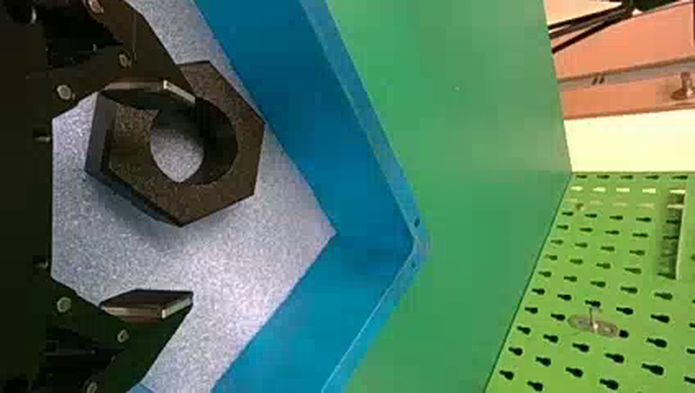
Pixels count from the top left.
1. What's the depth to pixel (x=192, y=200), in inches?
Around 8.4 in.
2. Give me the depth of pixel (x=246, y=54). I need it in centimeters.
Around 24.8 cm.
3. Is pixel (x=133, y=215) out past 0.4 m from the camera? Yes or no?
No.
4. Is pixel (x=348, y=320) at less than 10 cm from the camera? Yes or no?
No.
